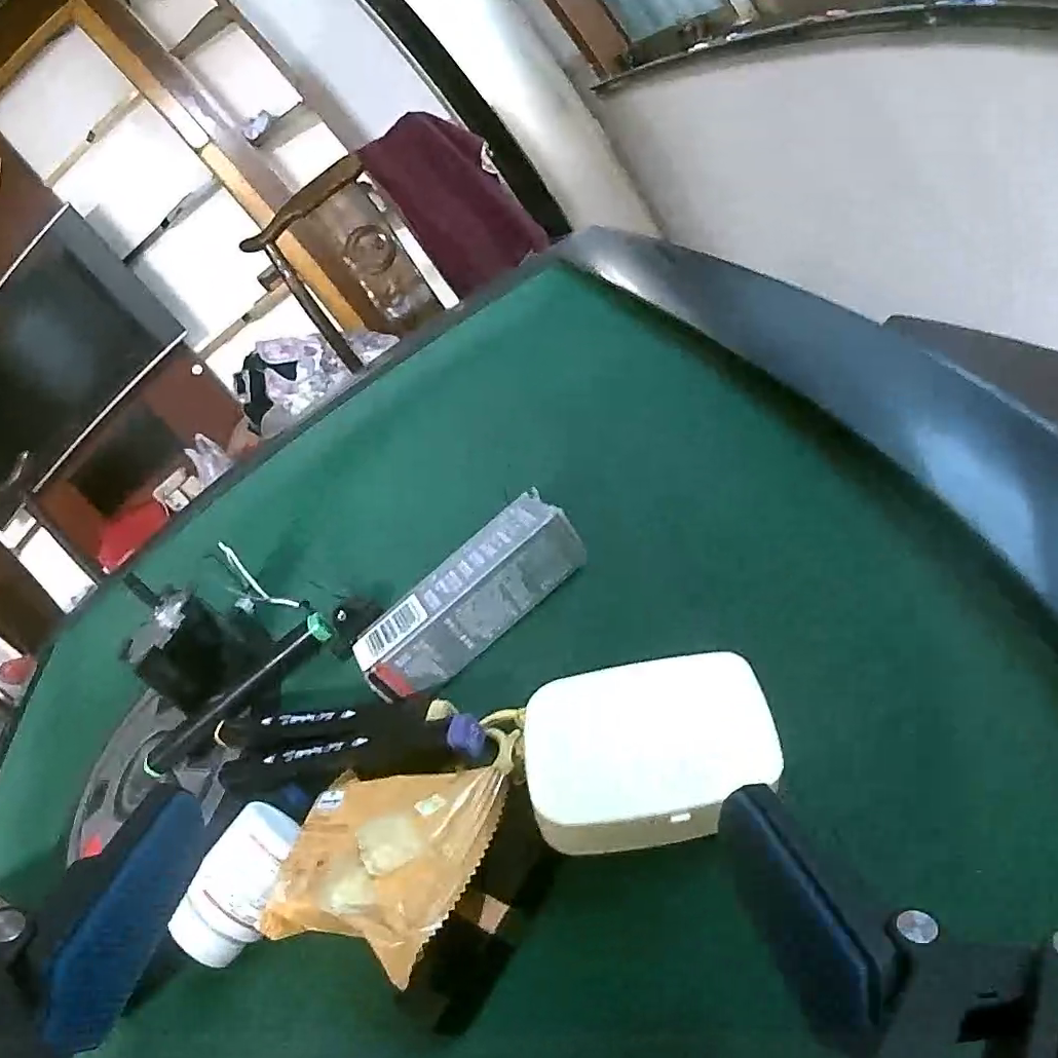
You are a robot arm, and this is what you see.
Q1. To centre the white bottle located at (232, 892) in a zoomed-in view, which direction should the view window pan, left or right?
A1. left

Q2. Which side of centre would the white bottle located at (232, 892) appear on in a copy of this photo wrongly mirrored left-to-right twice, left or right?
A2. left

